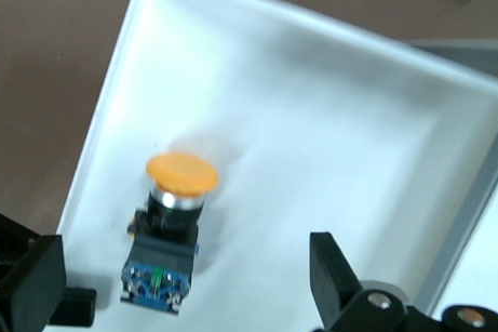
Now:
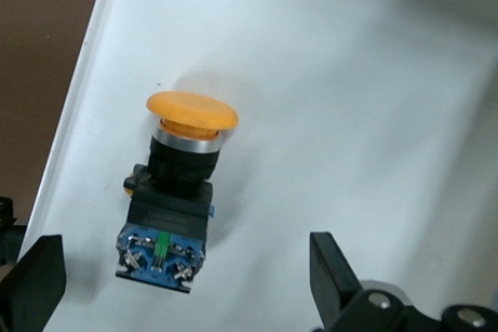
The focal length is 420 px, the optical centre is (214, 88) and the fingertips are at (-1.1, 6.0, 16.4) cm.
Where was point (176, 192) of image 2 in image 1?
[168, 237]
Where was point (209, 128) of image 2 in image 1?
[193, 190]
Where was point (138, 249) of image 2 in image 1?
[138, 280]
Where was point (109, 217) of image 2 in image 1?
[115, 250]
